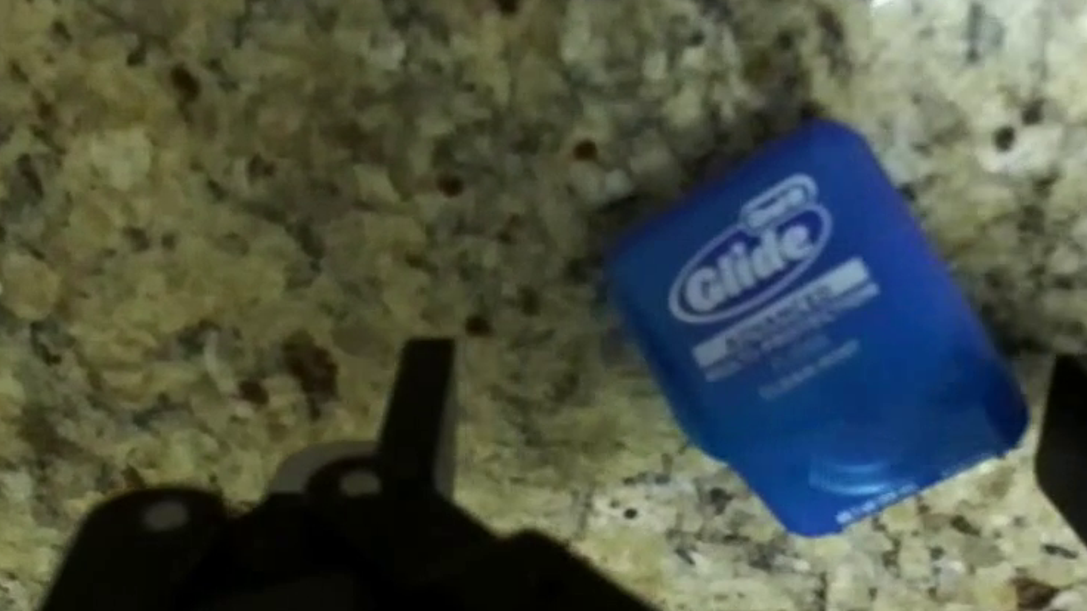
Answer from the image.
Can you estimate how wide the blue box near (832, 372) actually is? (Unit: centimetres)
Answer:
4.0 cm.
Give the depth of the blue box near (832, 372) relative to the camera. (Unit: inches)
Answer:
5.5 in.
